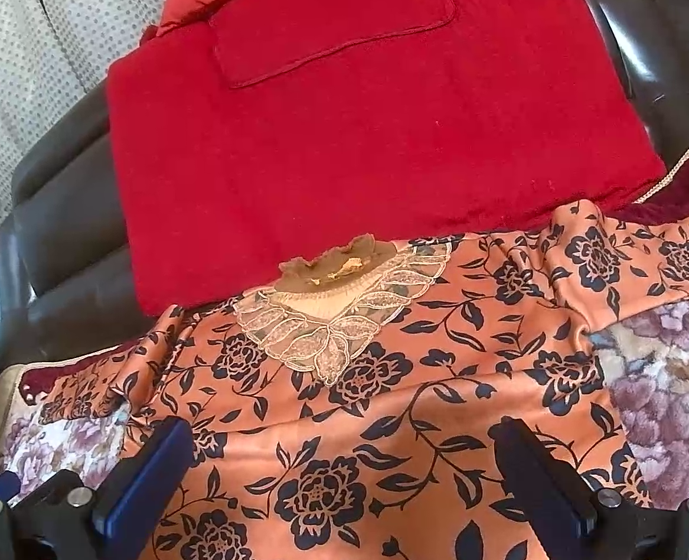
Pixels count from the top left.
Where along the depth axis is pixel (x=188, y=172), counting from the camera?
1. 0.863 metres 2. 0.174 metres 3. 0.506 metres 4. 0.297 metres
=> 3
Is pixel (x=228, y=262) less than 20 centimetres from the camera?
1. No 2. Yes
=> 1
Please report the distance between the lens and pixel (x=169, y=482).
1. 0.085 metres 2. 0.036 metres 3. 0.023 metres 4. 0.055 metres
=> 1
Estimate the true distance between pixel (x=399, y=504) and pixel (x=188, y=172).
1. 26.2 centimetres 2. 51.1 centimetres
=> 2
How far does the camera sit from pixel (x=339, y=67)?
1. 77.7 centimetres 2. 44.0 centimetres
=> 2
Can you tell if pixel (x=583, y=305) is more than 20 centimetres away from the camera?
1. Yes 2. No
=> 1
